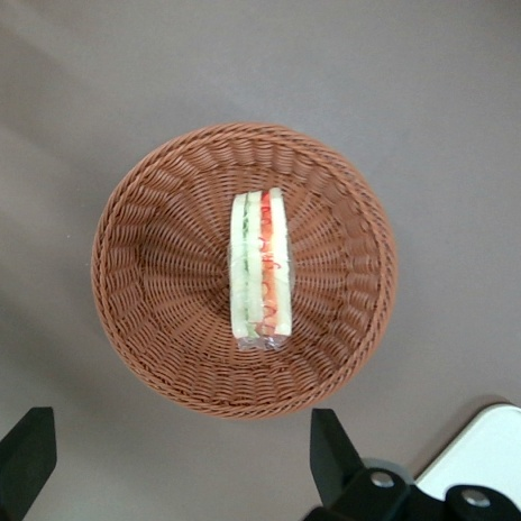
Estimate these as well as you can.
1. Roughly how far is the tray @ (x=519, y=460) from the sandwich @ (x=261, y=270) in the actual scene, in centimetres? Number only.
39.8
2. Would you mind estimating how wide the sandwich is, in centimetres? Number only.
5.2
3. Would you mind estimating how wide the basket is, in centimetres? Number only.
29.1
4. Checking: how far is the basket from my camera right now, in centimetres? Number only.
47.5
